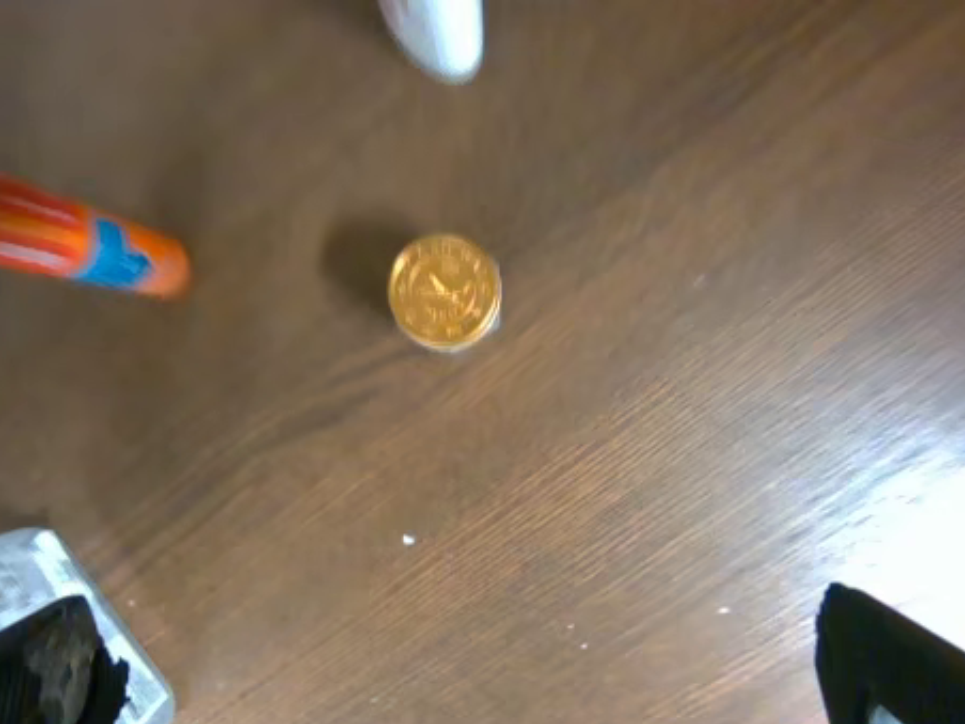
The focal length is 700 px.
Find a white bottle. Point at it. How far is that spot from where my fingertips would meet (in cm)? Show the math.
Where the fingertips would meet: pixel (429, 636), depth ≈ 9.5 cm
White bottle: pixel (440, 56), depth ≈ 27.2 cm
Ahead = object depth - fingertip depth = 27.2 - 9.5 = 17.7 cm
Right of the fingertips ≈ 0.4 cm
Down from the fingertips ≈ -16.3 cm
Total distance = sqrt(ahead^2 + right^2 + down^2) = sqrt(17.7^2 + 0.4^2 + (-16.3)^2) = 24.1 cm
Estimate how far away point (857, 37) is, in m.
0.274
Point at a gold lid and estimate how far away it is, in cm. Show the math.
Position in the image: (445, 274)
Opposite edges: (445, 235), (445, 351)
Span in pixels = 351 - 235 = 116 px
Physical span ≈ 4.0 cm
Depth = focal length * physical span / span in pixels = 700 * 4.0 / 116 = 24.1 cm
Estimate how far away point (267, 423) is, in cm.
30.6
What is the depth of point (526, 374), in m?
0.293
